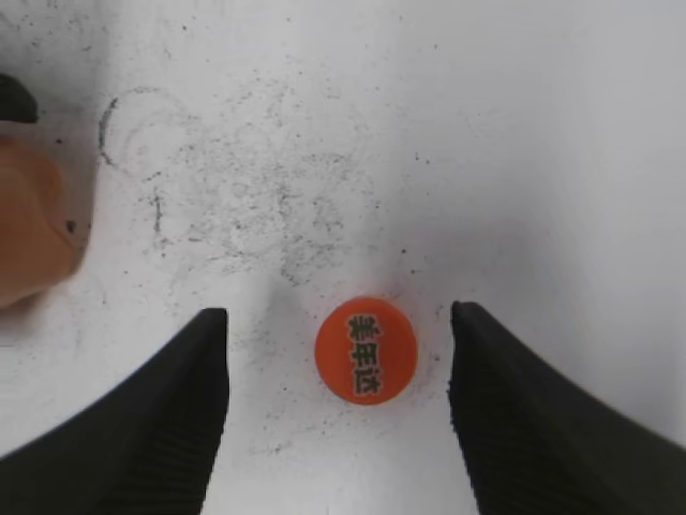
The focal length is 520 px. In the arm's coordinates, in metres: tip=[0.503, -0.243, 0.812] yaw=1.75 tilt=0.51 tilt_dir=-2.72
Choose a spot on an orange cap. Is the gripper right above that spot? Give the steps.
Orange cap: at (364, 351)
Where the gripper would land: (349, 335)
Error right in the image ≈ 0.004 m
Error up in the image ≈ -0.005 m
Image right, in the arm's axes = (cos(yaw), sin(yaw)) = (cos(1.75), sin(1.75)) = (-0.178, 0.984)
Image up, in the arm's axes = (-sin(yaw), cos(yaw)) = (-0.984, -0.178)
Move = error right · image right + error up · image up = 0.004 · (-0.178, 0.984) + (-0.005) · (-0.984, -0.178) = (0.004, 0.005) m
New position = tip + move = (0.503, -0.243) + (0.004, 0.005) = (0.507, -0.238) m
Length of the move = √(0.004² + 0.005²) = 0.006 m
Lined up (within 0.02 m)? 0.006 < 0.02, so yes
